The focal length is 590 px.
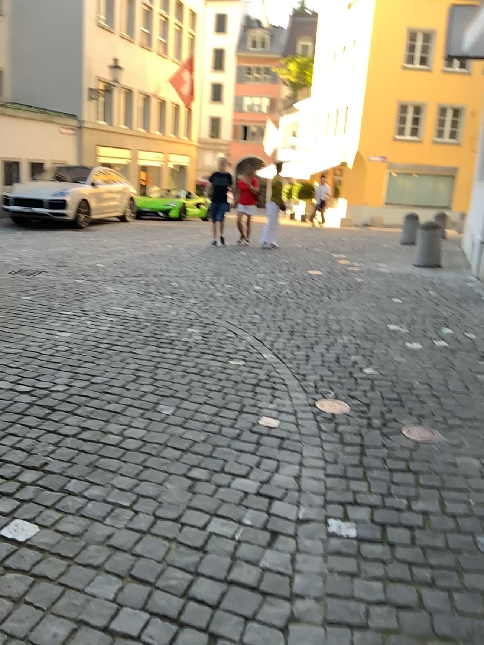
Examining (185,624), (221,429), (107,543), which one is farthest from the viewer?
(221,429)

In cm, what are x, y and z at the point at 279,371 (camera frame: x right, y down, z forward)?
(25, 32, 391)

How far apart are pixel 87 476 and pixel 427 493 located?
4.54 feet

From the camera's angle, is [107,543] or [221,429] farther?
[221,429]

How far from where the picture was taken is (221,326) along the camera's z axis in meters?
4.90

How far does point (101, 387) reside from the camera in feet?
11.0

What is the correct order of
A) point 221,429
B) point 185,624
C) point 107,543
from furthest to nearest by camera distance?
point 221,429, point 107,543, point 185,624

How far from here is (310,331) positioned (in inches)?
191

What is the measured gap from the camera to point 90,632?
5.39ft

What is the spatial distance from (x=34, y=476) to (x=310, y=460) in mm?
1189

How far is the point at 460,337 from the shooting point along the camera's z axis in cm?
476

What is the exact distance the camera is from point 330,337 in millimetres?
4711

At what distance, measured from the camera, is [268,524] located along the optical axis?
222 centimetres

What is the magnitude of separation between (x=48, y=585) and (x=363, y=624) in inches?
37.0

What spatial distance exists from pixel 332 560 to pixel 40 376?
2077 millimetres

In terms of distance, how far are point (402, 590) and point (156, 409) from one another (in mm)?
1592

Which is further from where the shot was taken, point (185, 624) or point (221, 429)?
point (221, 429)

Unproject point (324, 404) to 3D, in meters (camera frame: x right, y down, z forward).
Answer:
(0.46, 0.46, 3.32)

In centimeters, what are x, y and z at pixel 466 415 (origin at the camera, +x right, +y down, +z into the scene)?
(120, 50, 321)

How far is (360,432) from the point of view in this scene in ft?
9.93

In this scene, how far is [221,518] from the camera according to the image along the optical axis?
222 centimetres

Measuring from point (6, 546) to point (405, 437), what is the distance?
73.8 inches
